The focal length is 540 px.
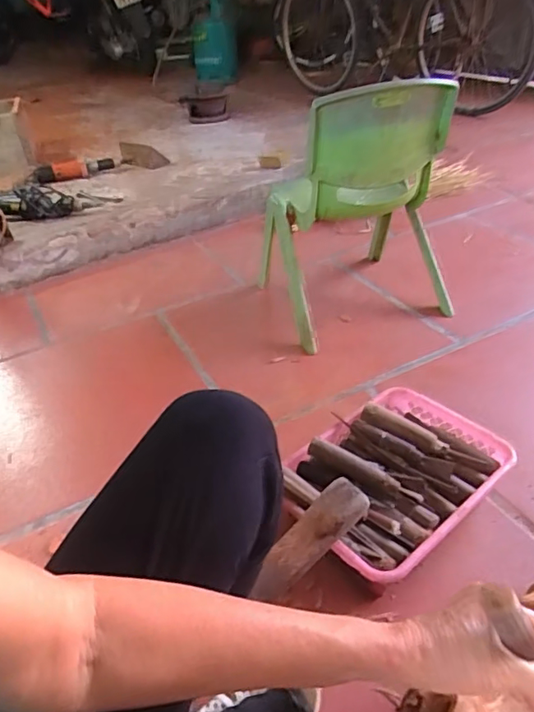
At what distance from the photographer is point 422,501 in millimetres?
732

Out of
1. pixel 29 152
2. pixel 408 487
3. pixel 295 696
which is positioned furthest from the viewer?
pixel 29 152

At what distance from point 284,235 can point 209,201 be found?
622 millimetres

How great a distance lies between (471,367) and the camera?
106.6cm

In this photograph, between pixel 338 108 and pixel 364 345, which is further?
pixel 364 345

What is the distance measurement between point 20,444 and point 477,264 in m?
1.170

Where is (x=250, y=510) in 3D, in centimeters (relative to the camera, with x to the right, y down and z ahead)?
(-1.2, 11.9, 41.7)

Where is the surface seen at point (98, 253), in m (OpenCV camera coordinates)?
(-0.502, -0.304, 1.597)

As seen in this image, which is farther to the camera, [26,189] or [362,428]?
[26,189]

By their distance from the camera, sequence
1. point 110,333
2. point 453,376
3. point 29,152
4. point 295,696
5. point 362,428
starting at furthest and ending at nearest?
point 29,152 → point 110,333 → point 453,376 → point 362,428 → point 295,696

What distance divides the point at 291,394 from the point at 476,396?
347mm

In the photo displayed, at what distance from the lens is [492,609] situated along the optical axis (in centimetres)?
34.3

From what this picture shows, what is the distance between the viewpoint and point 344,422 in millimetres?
853

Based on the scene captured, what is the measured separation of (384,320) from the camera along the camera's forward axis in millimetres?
1244

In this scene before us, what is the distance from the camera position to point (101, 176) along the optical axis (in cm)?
212.0

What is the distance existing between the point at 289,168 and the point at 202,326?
936 millimetres

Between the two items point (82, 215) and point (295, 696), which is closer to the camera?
point (295, 696)

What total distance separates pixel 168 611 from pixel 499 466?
0.585 meters

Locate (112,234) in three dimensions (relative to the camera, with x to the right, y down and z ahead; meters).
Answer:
(-0.448, -0.352, 1.564)

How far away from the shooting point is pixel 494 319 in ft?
3.994

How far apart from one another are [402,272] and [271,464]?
122.4 centimetres

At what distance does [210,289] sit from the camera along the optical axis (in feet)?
4.683

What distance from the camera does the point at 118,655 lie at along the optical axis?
32.7cm
